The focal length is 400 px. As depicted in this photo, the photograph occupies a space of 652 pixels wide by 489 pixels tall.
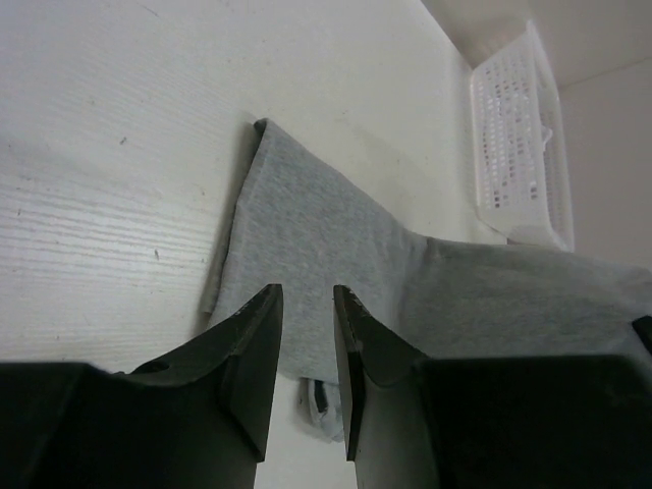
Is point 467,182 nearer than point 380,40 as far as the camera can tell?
No

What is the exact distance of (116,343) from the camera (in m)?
0.203

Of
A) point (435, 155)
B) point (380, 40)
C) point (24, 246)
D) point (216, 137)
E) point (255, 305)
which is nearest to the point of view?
point (255, 305)

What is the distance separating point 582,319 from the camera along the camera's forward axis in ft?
1.014

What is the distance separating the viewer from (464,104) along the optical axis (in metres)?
0.643

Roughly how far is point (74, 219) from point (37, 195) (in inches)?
0.74

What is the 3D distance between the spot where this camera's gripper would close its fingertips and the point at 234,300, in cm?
11.0

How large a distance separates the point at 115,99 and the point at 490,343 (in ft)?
1.082

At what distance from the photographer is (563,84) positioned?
77.5cm

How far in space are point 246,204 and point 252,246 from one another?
2.9cm

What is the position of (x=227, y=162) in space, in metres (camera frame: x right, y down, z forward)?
(-0.061, -0.059, 0.268)

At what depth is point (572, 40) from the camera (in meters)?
0.662

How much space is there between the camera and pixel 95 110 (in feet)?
0.678

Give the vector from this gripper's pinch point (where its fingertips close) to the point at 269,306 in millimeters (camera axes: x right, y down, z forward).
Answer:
(-10, 0, -30)

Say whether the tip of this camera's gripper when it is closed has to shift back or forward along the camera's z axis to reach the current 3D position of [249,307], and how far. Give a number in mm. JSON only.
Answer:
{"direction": "back", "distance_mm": 32}

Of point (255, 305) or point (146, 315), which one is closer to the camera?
point (255, 305)

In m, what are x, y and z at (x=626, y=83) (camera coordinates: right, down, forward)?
(0.559, -0.304, 0.715)

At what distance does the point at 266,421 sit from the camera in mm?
113

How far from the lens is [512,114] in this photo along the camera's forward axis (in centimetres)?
61.1

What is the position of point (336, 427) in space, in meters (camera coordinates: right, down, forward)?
(0.015, 0.145, 0.323)

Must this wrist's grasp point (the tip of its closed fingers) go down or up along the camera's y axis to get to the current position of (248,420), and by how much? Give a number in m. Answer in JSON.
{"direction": "down", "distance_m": 0.021}

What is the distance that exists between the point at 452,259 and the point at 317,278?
165 millimetres

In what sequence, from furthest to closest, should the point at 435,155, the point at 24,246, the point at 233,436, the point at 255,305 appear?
1. the point at 435,155
2. the point at 24,246
3. the point at 255,305
4. the point at 233,436

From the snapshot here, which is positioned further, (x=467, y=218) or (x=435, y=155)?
(x=467, y=218)

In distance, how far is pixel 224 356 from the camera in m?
0.081

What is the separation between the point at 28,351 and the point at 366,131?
0.335 meters

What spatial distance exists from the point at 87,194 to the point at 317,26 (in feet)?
0.874
